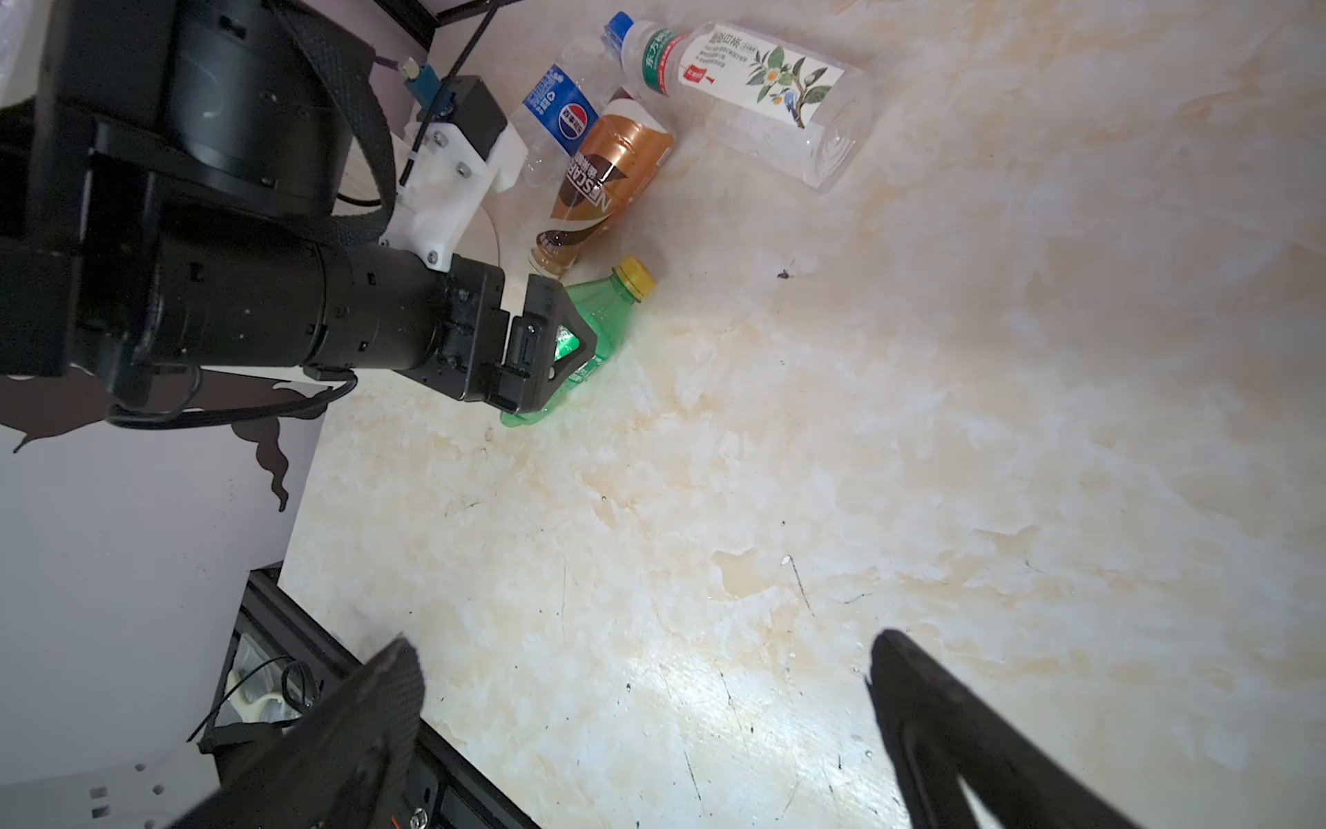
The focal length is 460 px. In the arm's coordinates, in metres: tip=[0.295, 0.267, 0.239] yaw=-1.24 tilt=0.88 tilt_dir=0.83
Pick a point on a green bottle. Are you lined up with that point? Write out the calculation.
Green bottle: pixel (605, 300)
Going straight down, the gripper lands at: (823, 573)
Gap right in the picture: about -0.126 m
Gap up in the picture: about 0.179 m
Picture right, in the arm's axes = (cos(yaw), sin(yaw)) = (cos(-1.24), sin(-1.24)) = (0.325, -0.946)
Picture up, in the arm's axes = (-sin(yaw), cos(yaw)) = (0.946, 0.325)
Move = gap right * picture right + gap up * picture up = -0.126 * (0.325, -0.946) + 0.179 * (0.946, 0.325) = (0.128, 0.177) m
Goal = tip + move = (0.295, 0.267) + (0.128, 0.177) = (0.423, 0.444) m
Length of the move = sqrt(0.128^2 + 0.177^2) = 0.218 m
Lined up (within 0.02 m)? 0.218 >= 0.02, so no
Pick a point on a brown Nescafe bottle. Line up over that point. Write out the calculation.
Brown Nescafe bottle: pixel (628, 142)
Going straight down, the gripper lands at: (823, 573)
Gap right in the picture: about -0.098 m
Gap up in the picture: about 0.288 m
Picture right, in the arm's axes = (cos(yaw), sin(yaw)) = (cos(-1.24), sin(-1.24)) = (0.325, -0.946)
Picture up, in the arm's axes = (-sin(yaw), cos(yaw)) = (0.946, 0.325)
Move = gap right * picture right + gap up * picture up = -0.098 * (0.325, -0.946) + 0.288 * (0.946, 0.325) = (0.241, 0.186) m
Goal = tip + move = (0.295, 0.267) + (0.241, 0.186) = (0.536, 0.453) m
Length of the move = sqrt(0.241^2 + 0.186^2) = 0.304 m
Lined up already (within 0.02 m)? 0.304 >= 0.02, so no
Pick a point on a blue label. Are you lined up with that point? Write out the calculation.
Blue label: pixel (559, 105)
Going straight down, the gripper lands at: (823, 573)
Gap right in the picture: about -0.166 m
Gap up in the picture: about 0.356 m
Picture right, in the arm's axes = (cos(yaw), sin(yaw)) = (cos(-1.24), sin(-1.24)) = (0.325, -0.946)
Picture up, in the arm's axes = (-sin(yaw), cos(yaw)) = (0.946, 0.325)
Move = gap right * picture right + gap up * picture up = -0.166 * (0.325, -0.946) + 0.356 * (0.946, 0.325) = (0.283, 0.273) m
Goal = tip + move = (0.295, 0.267) + (0.283, 0.273) = (0.578, 0.540) m
Length of the move = sqrt(0.283^2 + 0.273^2) = 0.393 m
Lined up (within 0.02 m)? 0.393 >= 0.02, so no
